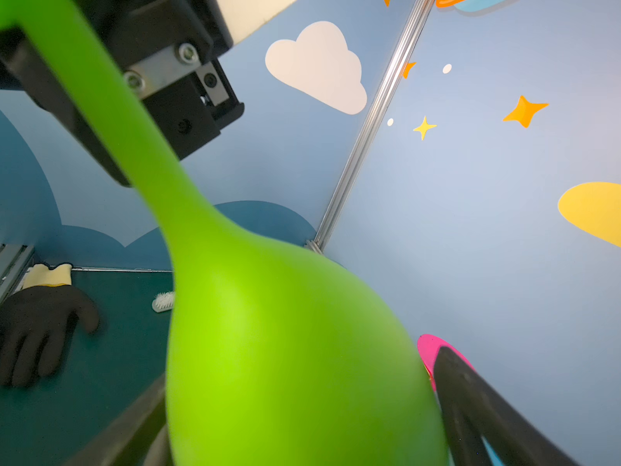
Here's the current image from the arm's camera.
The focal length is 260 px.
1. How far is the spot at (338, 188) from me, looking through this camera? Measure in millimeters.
844 mm
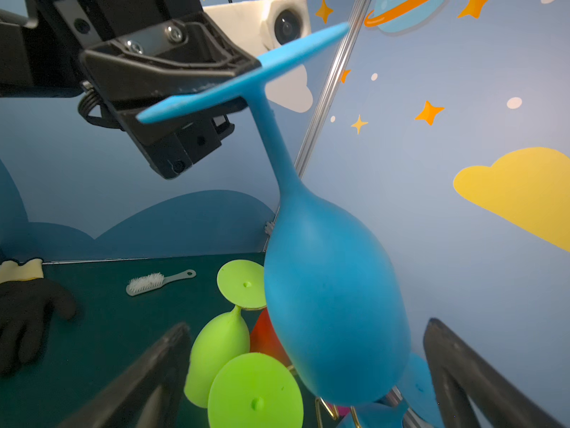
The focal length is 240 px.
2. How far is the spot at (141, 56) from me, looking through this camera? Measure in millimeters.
111 mm
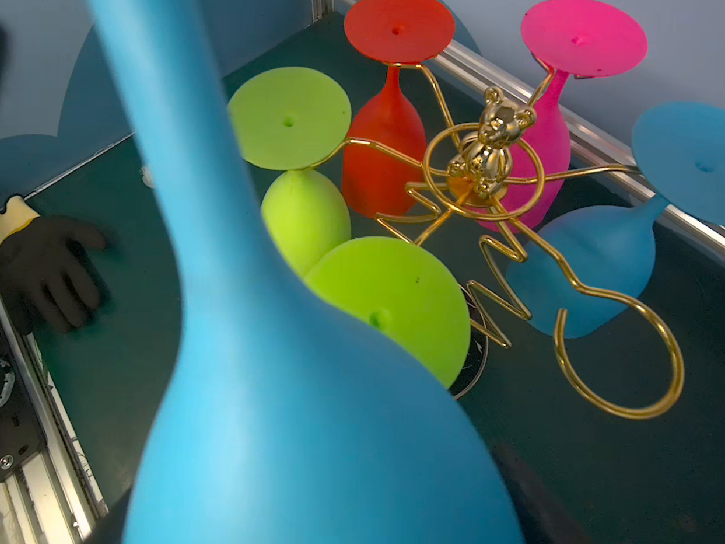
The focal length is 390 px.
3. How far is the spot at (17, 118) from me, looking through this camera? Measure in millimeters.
537 mm
